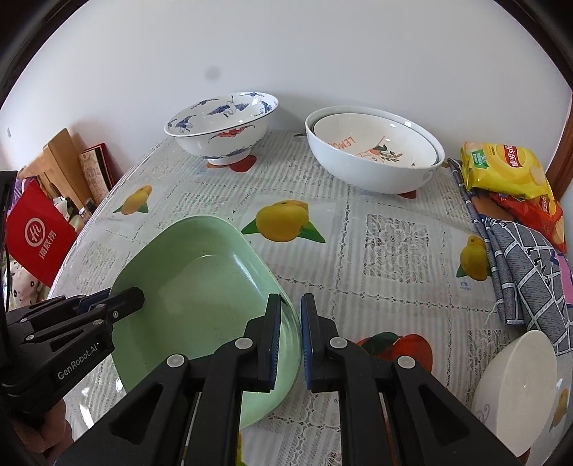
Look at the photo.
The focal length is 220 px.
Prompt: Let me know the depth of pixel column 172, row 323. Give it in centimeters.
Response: 14.5 cm.

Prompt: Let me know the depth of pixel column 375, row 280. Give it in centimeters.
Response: 19.9 cm.

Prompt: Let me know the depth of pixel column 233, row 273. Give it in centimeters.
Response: 15.1 cm.

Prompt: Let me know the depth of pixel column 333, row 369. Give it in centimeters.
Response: 6.7 cm.

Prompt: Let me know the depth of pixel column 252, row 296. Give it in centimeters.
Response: 14.4 cm.

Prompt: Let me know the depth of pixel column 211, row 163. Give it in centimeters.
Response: 32.8 cm.

